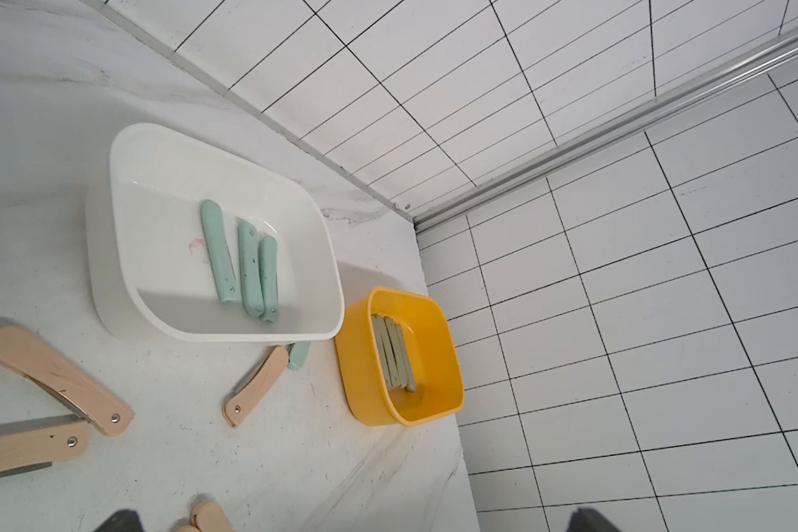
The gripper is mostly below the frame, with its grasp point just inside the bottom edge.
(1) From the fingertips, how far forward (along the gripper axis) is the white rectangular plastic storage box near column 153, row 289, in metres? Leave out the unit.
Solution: 0.257
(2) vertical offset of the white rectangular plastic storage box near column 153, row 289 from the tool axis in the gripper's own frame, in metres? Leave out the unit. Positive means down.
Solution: 0.080
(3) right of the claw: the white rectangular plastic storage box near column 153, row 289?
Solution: no
